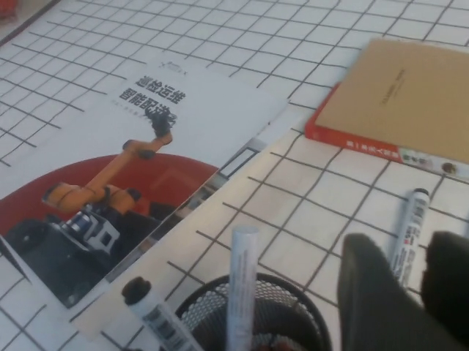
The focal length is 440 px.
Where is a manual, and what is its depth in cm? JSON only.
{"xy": [101, 191], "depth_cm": 43.2}
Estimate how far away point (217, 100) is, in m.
0.484
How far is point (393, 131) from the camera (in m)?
0.418
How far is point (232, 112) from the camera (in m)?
0.467
